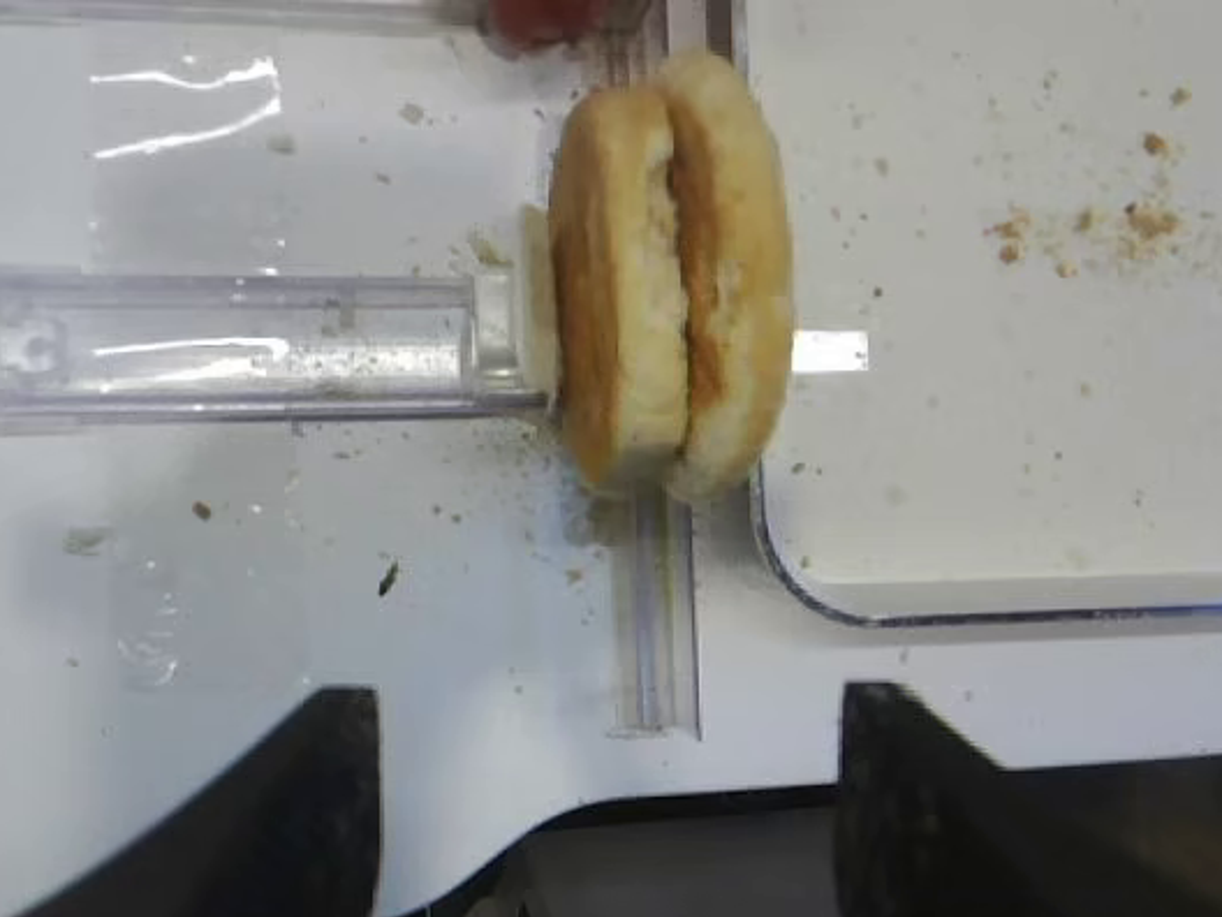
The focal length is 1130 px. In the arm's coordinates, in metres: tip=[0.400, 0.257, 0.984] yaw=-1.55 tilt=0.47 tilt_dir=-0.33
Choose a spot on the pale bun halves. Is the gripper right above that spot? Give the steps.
Pale bun halves: at (667, 272)
Spot straight below the gripper: (484, 656)
Error right in the image ≈ 0.029 m
Error up in the image ≈ 0.077 m
Image right, in the arm's axes = (cos(yaw), sin(yaw)) = (cos(-1.55), sin(-1.55)) = (0.021, -1.000)
Image up, in the arm's axes = (-sin(yaw), cos(yaw)) = (1.000, 0.021)
Move = error right × image right + error up × image up = 0.029 × (0.021, -1.000) + 0.077 × (1.000, 0.021) = (0.078, -0.027) m
Target = tip + move = (0.400, 0.257) + (0.078, -0.027) = (0.478, 0.230) m
Length of the move = √(0.078² + (-0.027)²) = 0.083 m
Lined up (within 0.02 m)? 0.083 ≥ 0.02, so no
